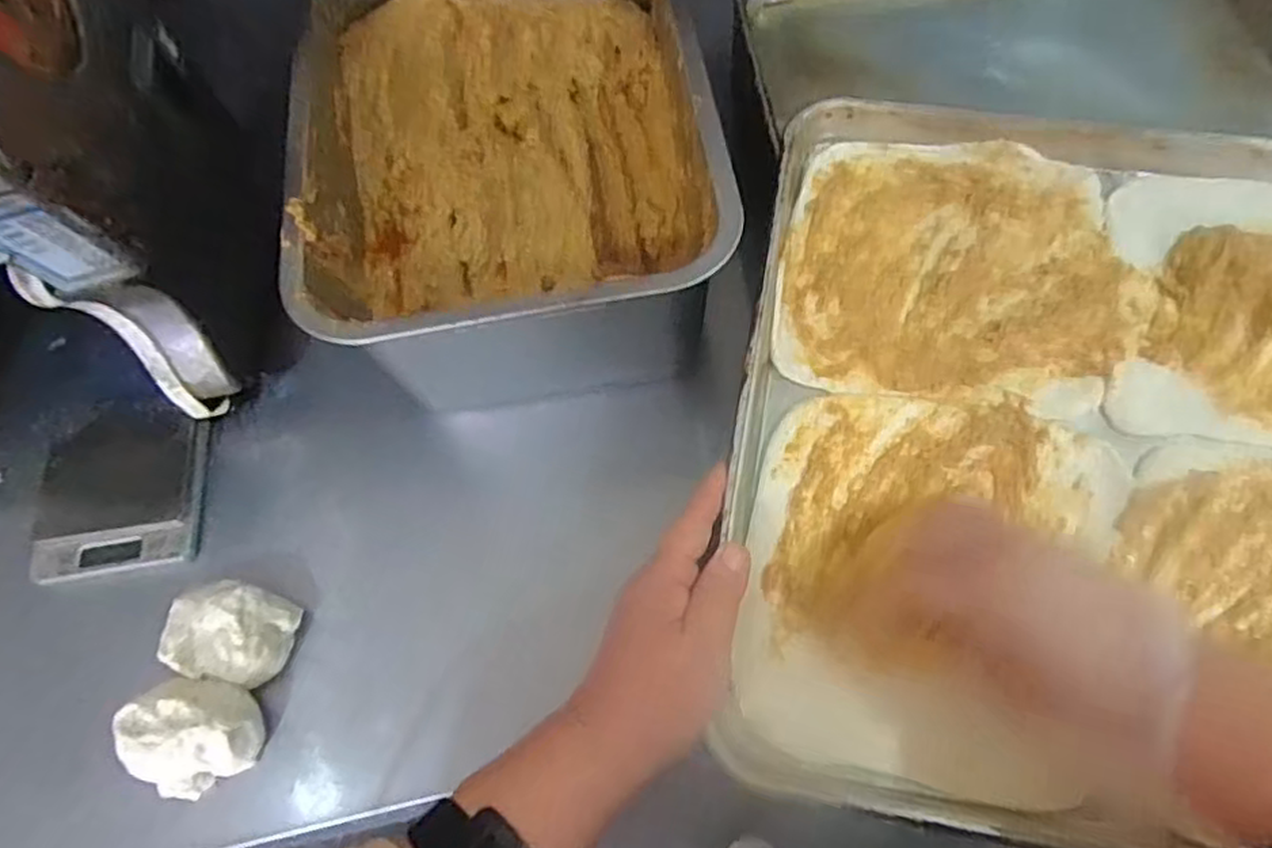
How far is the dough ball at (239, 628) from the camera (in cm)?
47.2
